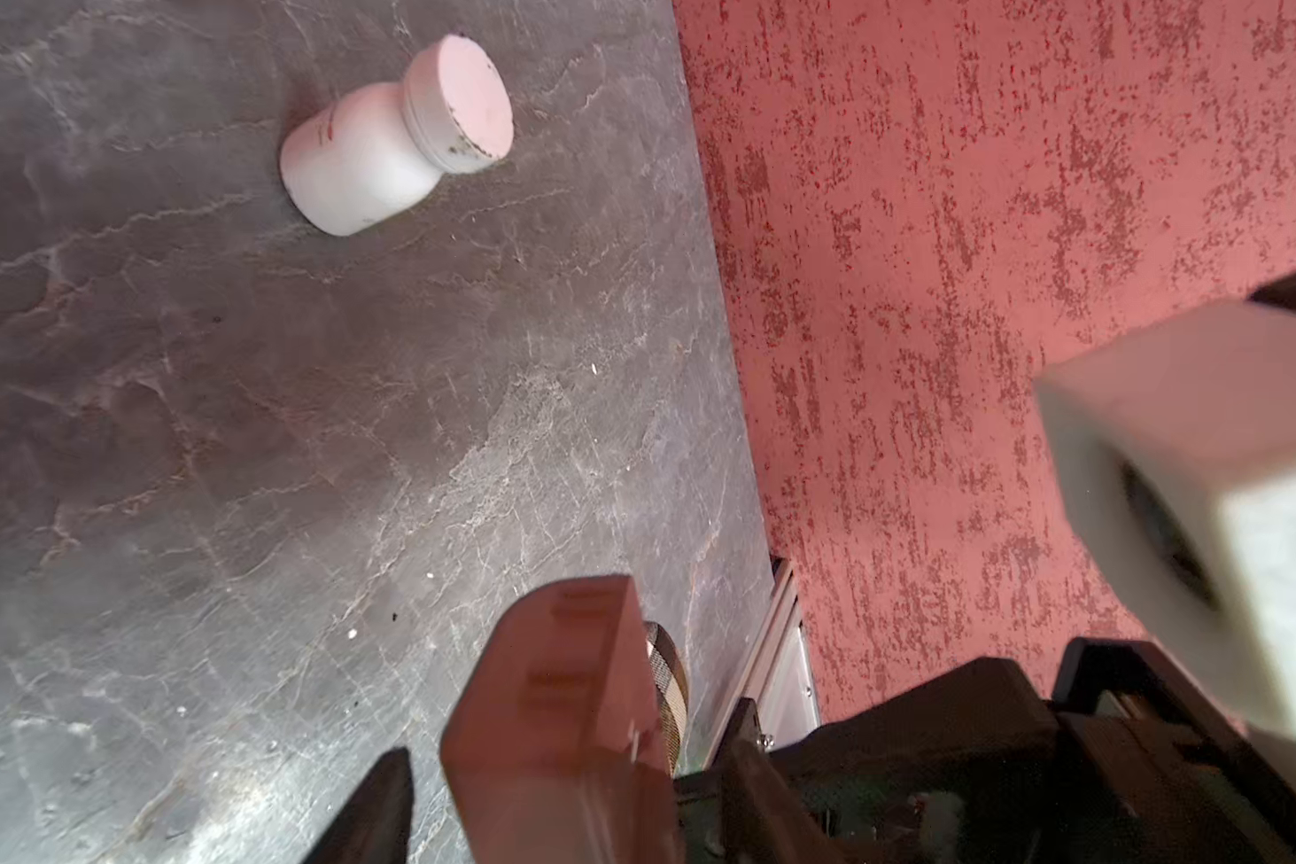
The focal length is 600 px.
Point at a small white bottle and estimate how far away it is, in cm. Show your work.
Location: (370, 155)
Edge pixels: (294, 202), (502, 81)
Size in pixels = √((502 - 294)² + (202 - 81)²) = 241 px
True size ≈ 7.7 cm
Distance from the camera = focal length × true size / size in pixels = 600 × 7.7 / 241 = 19.2 cm
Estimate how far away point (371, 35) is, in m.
0.237
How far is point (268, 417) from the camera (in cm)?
18.4
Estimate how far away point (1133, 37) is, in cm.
44.0
